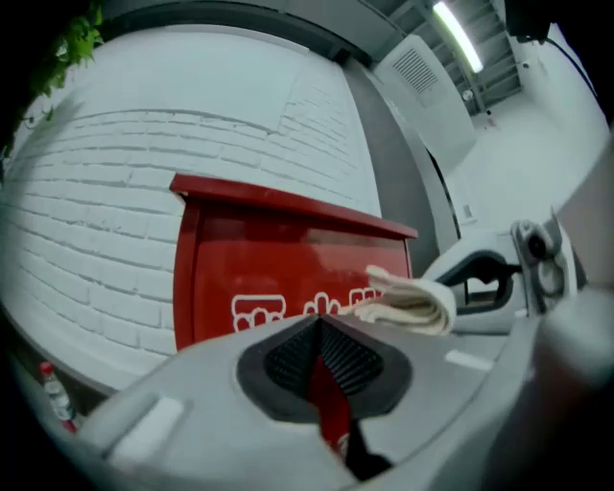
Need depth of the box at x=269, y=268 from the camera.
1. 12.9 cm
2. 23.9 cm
1
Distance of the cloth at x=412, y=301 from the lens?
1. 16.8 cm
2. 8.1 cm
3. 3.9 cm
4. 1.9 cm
2
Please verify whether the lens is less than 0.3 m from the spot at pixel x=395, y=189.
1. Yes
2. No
2
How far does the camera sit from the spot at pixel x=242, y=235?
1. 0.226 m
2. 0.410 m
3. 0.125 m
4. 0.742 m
3
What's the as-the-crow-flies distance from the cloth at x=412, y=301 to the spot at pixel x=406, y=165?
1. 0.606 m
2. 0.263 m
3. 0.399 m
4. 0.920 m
1
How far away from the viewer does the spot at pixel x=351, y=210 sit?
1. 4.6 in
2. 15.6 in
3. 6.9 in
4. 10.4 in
3
